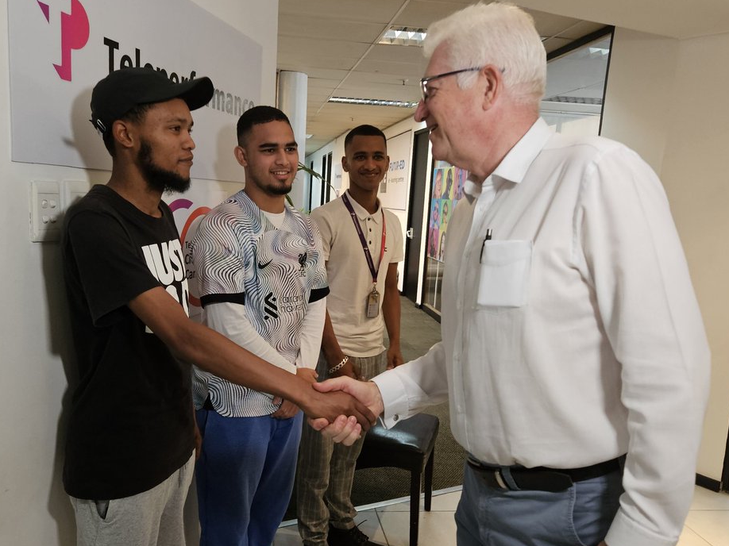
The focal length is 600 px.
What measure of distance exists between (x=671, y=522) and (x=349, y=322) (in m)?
1.86

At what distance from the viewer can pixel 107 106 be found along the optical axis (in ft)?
4.70

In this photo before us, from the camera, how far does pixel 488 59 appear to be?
46.0 inches

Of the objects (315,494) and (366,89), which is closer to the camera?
(315,494)

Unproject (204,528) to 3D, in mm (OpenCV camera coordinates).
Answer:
(-535, 854, 1966)

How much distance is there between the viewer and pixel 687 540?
3186mm

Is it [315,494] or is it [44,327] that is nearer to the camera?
[44,327]

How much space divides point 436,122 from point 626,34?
3.68m

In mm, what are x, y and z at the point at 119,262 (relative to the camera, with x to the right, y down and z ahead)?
(-547, -23, 1323)

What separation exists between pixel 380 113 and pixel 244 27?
7701mm

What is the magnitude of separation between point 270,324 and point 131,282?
667mm

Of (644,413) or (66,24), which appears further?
(66,24)

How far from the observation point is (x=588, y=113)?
7278mm

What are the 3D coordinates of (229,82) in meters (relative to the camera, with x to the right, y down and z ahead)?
(-0.52, -0.73, 2.31)

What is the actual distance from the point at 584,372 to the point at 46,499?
1298 millimetres

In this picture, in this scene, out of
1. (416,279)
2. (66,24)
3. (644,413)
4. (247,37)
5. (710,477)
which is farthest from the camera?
(416,279)

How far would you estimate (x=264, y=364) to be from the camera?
1607 millimetres

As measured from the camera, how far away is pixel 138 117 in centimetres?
147

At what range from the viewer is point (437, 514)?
324cm

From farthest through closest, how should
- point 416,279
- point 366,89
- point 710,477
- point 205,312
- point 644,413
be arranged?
point 416,279 → point 366,89 → point 710,477 → point 205,312 → point 644,413

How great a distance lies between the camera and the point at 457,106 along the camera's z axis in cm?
122

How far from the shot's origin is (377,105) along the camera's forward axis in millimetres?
9054

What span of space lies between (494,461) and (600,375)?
10.5 inches
